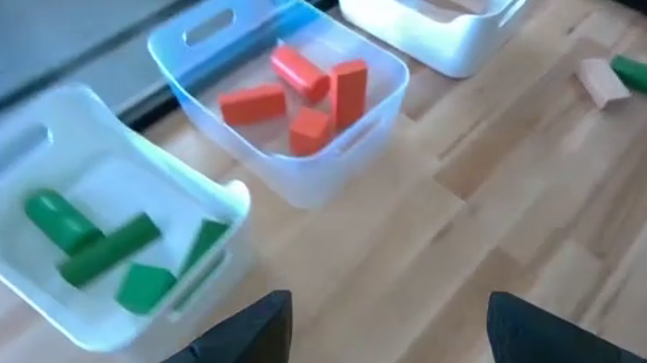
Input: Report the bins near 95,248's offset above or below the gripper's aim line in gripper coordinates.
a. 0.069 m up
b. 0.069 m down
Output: b
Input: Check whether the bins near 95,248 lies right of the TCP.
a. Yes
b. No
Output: b
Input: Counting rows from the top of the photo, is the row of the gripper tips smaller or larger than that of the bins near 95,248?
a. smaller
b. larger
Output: b
